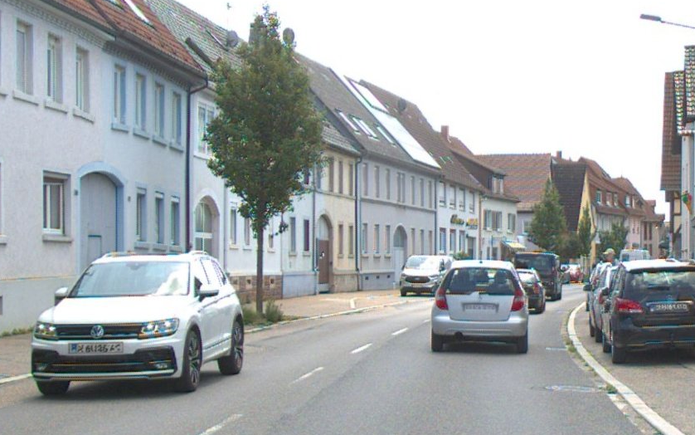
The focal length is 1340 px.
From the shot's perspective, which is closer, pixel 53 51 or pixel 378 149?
pixel 53 51

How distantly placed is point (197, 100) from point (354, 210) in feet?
88.9

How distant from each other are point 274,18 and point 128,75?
15.6 feet

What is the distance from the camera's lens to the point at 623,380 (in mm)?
17566

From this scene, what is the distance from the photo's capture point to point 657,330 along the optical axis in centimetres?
2008

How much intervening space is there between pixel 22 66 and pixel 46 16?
1.37m

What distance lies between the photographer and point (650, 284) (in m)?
20.3

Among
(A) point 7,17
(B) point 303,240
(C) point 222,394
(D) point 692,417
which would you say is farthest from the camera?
(B) point 303,240

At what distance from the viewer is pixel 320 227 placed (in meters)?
62.9

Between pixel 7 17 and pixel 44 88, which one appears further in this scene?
pixel 44 88

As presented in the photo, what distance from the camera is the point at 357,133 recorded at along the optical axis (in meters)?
72.2

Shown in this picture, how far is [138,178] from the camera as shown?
36.7m

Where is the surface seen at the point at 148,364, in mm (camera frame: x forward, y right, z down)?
(16280, -2350, 1663)

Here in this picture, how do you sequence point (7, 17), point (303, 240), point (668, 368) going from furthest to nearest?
1. point (303, 240)
2. point (7, 17)
3. point (668, 368)

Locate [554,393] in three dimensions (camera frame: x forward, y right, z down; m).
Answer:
(15.88, 2.48, 2.01)

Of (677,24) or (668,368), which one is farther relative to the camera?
(677,24)

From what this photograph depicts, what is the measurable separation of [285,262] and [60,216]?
2463cm

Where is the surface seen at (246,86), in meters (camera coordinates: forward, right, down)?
(37.23, -2.71, -3.39)

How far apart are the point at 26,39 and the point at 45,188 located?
3.08 metres

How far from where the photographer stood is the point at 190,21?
5829 cm

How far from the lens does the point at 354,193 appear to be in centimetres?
6936

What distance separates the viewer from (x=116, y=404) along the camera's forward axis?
1522 cm

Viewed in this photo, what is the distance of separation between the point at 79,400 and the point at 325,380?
3.24m
